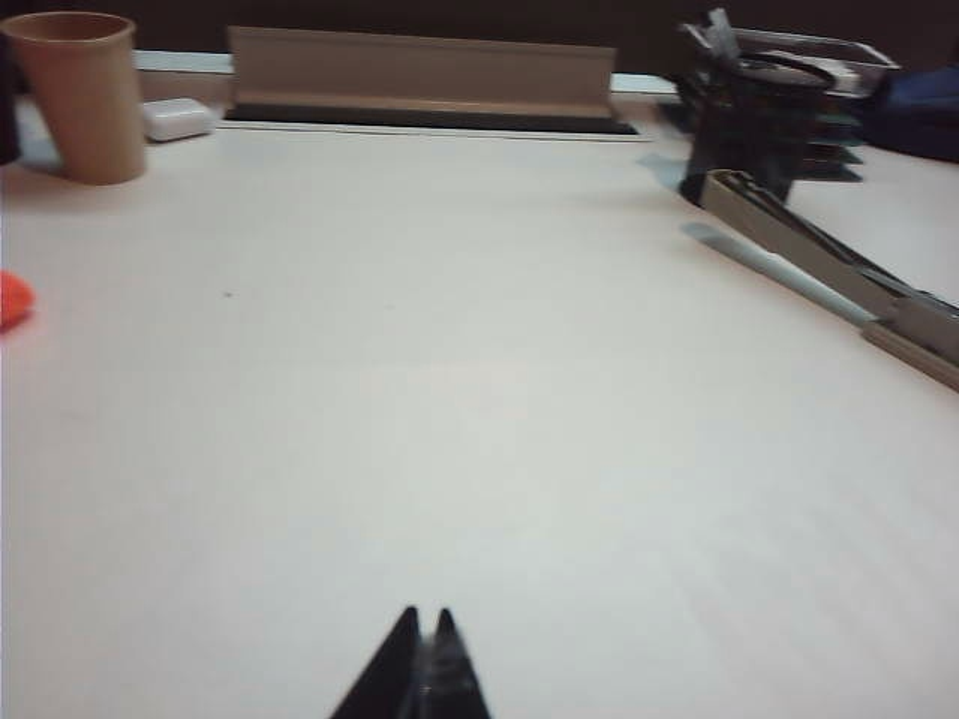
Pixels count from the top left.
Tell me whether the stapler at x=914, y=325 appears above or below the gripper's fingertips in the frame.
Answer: Above
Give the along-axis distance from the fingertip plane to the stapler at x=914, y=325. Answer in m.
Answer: 0.276 m
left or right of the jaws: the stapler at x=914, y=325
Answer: Right
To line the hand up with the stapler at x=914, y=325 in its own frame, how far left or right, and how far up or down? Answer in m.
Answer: Right by 0.239 m, down by 0.086 m
